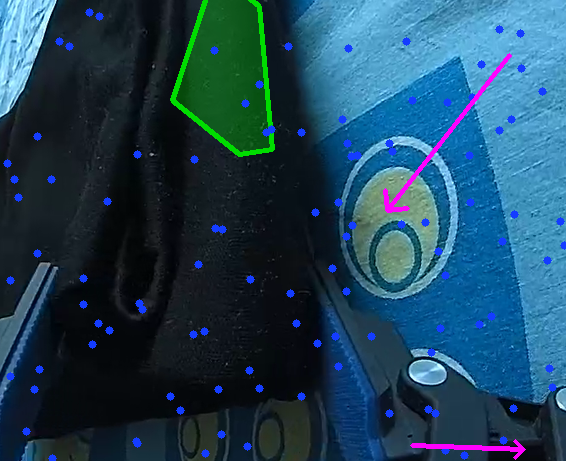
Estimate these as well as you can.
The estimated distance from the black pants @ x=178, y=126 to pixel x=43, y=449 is 0.29 metres.
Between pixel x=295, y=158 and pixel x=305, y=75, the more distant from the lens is pixel x=305, y=75.
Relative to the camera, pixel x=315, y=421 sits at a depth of 0.13 metres.
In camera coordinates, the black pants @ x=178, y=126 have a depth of 0.13 metres.
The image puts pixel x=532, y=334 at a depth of 0.09 metres.
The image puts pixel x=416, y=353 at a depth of 0.11 metres.
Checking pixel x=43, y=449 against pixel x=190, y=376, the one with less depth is pixel x=190, y=376.
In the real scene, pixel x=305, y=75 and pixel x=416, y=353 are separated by 0.09 metres, point to point.
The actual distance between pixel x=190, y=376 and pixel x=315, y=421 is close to 0.04 metres.
